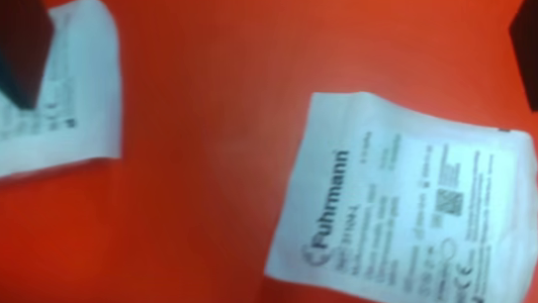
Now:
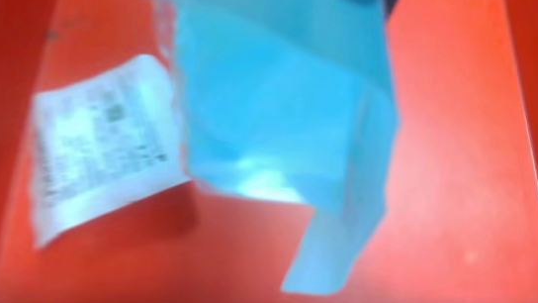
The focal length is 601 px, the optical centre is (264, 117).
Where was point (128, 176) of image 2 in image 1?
[25, 139]
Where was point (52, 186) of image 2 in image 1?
out of view
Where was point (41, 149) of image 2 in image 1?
out of view
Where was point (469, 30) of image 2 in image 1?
[498, 39]
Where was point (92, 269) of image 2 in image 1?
out of view
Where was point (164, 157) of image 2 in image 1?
[75, 123]
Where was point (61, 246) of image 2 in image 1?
out of view
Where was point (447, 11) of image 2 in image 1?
[475, 13]
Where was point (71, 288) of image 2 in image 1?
out of view
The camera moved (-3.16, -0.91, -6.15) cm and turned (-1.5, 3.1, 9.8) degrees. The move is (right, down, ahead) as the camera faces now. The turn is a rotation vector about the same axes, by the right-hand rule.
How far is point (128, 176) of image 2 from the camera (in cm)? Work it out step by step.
Same point in image 1: (25, 139)
Lens distortion: small
With the camera's turn undone = (25, 139) rotated by (1.5, -3.1, -9.8) degrees = (-7, 168)
Parallax in x = -7 - 128 = -135 px
Pixels from centre = -7 - 264 = -271 px
Depth = (focal length * move right - pixels from centre * move ahead) / parallax = (601 * (-3.16) - (-271) * (-6.15)) / (-135) = (-1899.16 - 1666.65) / (-135) = -3565.81 / (-135) = 26.4 cm
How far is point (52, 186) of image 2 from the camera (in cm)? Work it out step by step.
Same point in image 1: out of view, so can't triangulate
Depth ≈ 27.0 cm
